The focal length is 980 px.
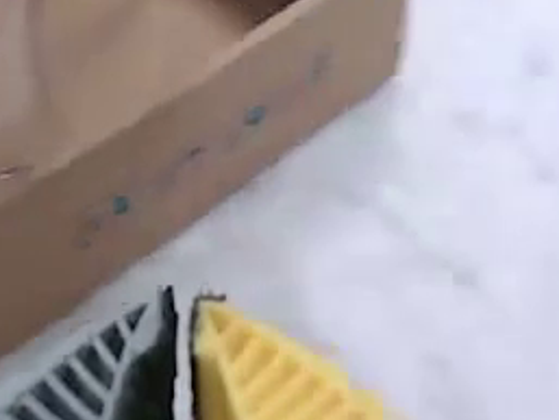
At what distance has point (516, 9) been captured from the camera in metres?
0.334

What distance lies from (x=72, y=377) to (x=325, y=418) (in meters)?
0.028

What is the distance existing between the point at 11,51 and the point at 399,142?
0.134 meters

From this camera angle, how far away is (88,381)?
109 mm

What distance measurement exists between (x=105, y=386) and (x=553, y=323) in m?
0.177

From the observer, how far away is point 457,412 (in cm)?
24.8

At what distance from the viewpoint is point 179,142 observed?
264 mm

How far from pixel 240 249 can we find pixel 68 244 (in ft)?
0.164

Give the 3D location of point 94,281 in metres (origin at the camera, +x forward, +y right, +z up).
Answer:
(0.274, -0.051, -0.020)

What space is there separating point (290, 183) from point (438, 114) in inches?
2.09

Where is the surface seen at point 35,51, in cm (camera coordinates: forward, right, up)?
(32.7, -8.3, 5.4)

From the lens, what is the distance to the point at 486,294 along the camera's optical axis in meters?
0.267

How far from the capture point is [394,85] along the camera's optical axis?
0.316 m

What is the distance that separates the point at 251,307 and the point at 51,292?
5.4cm

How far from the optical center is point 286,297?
269mm

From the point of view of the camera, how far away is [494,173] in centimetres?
29.3

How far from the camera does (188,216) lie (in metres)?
0.288

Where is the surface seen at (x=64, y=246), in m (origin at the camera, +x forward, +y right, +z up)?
(0.254, -0.056, -0.010)
